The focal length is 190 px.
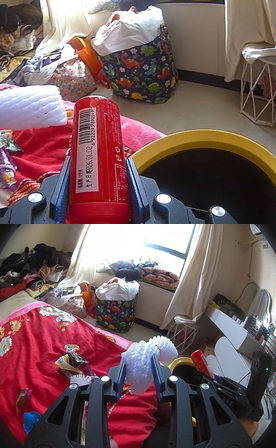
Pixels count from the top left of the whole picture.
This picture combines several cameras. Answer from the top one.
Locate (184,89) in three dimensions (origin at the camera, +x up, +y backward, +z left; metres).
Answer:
(0.171, -1.402, -0.360)

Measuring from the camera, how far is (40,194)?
0.07 metres

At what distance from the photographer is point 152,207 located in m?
0.08

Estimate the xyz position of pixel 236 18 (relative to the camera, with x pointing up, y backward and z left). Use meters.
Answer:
(0.537, -0.884, -0.609)

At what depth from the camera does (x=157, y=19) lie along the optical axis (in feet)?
3.54

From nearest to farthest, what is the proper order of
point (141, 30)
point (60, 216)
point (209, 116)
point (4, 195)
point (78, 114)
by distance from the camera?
point (60, 216) < point (78, 114) < point (4, 195) < point (141, 30) < point (209, 116)

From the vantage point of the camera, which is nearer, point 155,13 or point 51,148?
point 51,148

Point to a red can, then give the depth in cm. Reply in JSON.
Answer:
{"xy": [97, 156], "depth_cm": 9.6}

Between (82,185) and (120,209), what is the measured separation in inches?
0.90

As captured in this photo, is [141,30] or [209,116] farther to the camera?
[209,116]

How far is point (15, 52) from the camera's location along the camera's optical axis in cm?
141.0

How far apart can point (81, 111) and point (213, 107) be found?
1203mm

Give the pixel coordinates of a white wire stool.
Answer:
(265,96)

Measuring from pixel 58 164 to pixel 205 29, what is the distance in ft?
4.17

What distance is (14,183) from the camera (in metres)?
0.23

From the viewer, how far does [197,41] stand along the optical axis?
1.25 meters

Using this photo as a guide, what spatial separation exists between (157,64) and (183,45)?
0.36 meters

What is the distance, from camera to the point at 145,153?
9.41 inches

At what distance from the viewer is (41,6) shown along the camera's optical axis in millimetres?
1533
